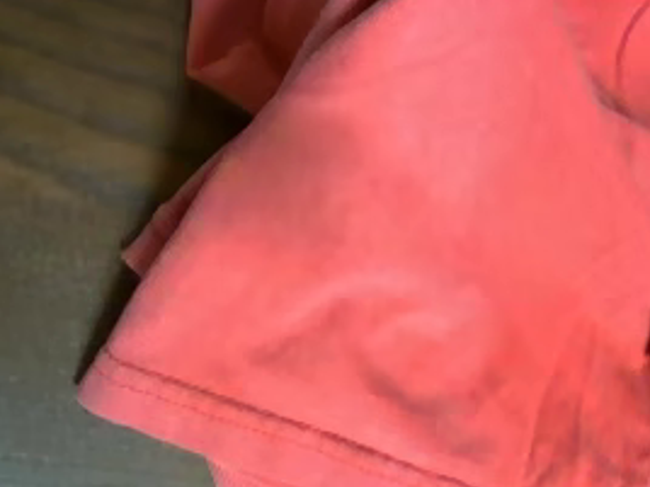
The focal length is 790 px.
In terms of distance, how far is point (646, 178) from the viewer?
26.9 cm

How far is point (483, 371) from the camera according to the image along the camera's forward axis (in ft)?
0.830

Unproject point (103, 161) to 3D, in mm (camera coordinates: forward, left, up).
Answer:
(228, 66, 24)

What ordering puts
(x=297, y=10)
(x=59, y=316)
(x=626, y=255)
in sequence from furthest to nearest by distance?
1. (x=626, y=255)
2. (x=297, y=10)
3. (x=59, y=316)

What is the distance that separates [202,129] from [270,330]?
0.220 feet

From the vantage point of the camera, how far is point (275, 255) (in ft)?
0.698

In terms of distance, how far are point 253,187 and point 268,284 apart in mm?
27

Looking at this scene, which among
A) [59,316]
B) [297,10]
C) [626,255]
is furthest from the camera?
[626,255]

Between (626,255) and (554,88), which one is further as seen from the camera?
(626,255)

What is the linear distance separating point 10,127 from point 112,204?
0.118 feet

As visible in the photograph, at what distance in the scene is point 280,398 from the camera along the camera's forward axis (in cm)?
22.3

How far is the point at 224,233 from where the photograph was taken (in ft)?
0.681

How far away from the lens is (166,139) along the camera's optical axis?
0.775 feet

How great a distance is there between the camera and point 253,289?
0.703 ft

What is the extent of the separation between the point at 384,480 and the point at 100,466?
0.274 ft

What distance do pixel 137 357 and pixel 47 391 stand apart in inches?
1.18

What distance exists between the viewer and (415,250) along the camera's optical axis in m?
0.230

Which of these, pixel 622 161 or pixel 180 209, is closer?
pixel 180 209

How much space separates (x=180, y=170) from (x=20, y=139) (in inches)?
1.87

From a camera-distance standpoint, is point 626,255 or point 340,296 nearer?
point 340,296

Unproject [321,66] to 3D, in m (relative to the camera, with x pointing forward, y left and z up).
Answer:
(0.201, 0.002, 0.044)

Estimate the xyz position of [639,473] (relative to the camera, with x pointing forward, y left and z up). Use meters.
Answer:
(0.276, -0.106, -0.078)

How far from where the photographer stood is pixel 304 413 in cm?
22.5
